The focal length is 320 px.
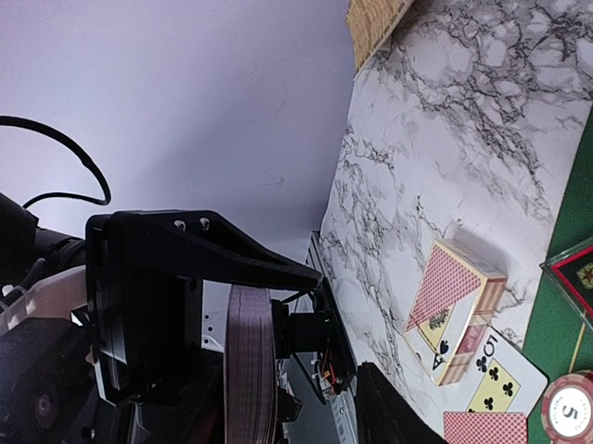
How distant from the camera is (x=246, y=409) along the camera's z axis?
3.50 inches

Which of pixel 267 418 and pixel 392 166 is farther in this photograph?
pixel 392 166

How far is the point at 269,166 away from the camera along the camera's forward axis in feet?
1.83

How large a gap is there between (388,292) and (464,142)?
0.17 metres

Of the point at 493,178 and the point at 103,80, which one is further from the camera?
the point at 103,80

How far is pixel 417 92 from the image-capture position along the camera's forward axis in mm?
281

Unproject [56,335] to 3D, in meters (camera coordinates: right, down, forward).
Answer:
(-0.078, 0.039, 0.082)

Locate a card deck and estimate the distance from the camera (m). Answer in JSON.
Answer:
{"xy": [250, 369], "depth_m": 0.089}

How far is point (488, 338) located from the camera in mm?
172

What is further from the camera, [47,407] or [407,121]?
[407,121]

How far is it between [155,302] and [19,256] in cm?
8.8

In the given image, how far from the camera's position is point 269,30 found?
1.425 feet

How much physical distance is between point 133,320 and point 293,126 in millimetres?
452

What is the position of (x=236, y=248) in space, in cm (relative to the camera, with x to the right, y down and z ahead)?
(-2.5, 1.4, 15.5)

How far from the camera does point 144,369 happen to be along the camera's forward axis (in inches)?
5.44

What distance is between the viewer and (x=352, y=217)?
1.446ft

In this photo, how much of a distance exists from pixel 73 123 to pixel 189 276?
1.713 ft

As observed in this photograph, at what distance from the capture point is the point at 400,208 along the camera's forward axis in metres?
0.31
